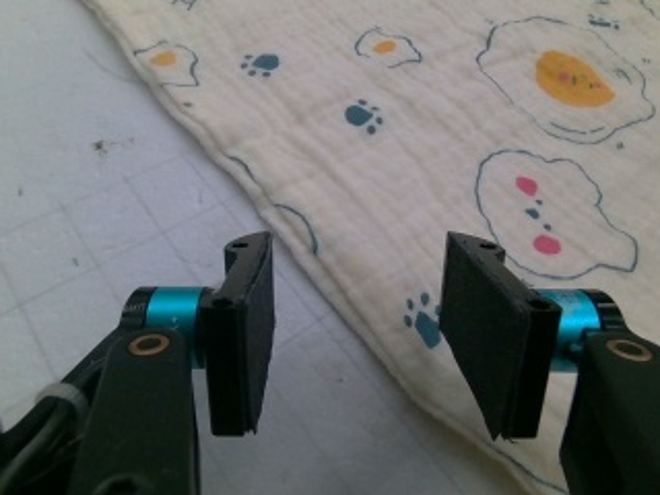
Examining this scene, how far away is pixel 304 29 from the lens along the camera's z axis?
0.199m

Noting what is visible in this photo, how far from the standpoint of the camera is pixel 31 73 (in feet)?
0.525

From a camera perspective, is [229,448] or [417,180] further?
[417,180]

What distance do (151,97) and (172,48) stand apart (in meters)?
0.032

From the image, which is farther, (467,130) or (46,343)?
(467,130)

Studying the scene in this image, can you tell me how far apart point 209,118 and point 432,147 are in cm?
8.2

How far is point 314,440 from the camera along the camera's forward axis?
10.5 centimetres

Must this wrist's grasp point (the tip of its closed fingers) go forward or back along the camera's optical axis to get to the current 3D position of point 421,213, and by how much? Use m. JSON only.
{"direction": "forward", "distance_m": 0.035}

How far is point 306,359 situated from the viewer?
0.116 meters

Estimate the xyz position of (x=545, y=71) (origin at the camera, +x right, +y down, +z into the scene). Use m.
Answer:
(0.099, -0.081, 0.208)

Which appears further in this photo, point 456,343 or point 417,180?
point 417,180

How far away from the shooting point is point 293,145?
0.158 meters

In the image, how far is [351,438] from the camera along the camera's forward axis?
0.107 meters

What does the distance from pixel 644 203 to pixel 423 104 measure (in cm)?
8.9

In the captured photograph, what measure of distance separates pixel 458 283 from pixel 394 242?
0.158 ft

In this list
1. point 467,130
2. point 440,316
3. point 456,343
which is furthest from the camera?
point 467,130

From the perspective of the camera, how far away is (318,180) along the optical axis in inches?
5.91

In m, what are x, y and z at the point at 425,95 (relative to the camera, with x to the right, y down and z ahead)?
(0.039, -0.062, 0.184)

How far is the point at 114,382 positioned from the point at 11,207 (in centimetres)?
10.1

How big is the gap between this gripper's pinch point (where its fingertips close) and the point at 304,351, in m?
0.024

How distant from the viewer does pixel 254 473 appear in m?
0.099

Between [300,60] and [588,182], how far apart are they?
0.402ft

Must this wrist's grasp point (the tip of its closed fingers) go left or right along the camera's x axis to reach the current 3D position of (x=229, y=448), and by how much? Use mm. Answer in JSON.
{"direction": "left", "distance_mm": 29}

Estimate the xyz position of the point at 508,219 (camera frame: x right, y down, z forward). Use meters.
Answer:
(0.060, -0.009, 0.153)

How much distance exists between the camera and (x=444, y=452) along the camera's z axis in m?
0.108

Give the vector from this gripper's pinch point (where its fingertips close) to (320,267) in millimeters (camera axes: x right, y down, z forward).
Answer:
(-9, -2, 18)

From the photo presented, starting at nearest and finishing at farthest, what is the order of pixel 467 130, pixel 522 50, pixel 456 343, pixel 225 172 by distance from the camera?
1. pixel 456 343
2. pixel 225 172
3. pixel 467 130
4. pixel 522 50
